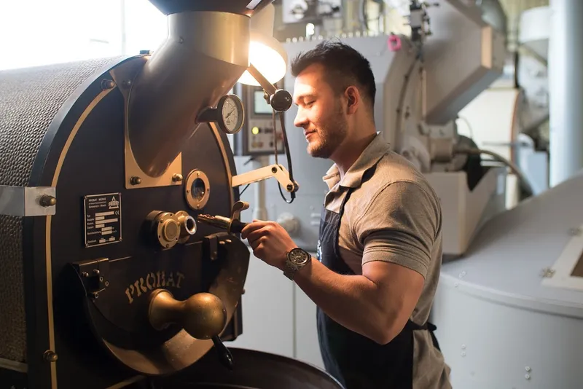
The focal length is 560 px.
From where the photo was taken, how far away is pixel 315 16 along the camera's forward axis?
7.68ft

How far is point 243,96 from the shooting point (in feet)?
6.82

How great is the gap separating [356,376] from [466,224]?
1.14 metres

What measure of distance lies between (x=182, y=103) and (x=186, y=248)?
28cm

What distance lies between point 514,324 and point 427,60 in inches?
44.9

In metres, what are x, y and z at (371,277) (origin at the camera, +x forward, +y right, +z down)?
(1.02, 0.14, 0.15)

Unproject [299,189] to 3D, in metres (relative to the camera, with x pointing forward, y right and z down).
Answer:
(2.21, 0.03, -0.02)

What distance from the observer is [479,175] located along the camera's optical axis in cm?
260

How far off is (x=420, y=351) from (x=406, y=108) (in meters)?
1.21

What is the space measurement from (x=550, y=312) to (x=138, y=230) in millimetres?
1244

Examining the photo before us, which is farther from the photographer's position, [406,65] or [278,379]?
[406,65]

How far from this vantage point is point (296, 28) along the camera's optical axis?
7.91 feet

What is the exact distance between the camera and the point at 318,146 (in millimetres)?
1294

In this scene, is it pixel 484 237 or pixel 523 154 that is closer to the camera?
pixel 484 237

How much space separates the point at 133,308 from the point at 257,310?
1370 mm

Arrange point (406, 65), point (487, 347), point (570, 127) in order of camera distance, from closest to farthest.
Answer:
point (487, 347) → point (406, 65) → point (570, 127)

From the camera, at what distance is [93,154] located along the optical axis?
0.84 meters

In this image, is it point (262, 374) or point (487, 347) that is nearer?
point (262, 374)

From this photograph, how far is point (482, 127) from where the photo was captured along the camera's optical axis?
4.15 meters

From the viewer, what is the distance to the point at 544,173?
162 inches

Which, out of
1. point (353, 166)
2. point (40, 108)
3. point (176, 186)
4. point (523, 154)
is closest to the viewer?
point (40, 108)

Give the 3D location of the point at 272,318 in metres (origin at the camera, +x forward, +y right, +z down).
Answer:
(2.21, -0.08, 0.49)

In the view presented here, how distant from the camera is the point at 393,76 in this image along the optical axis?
2.08 meters
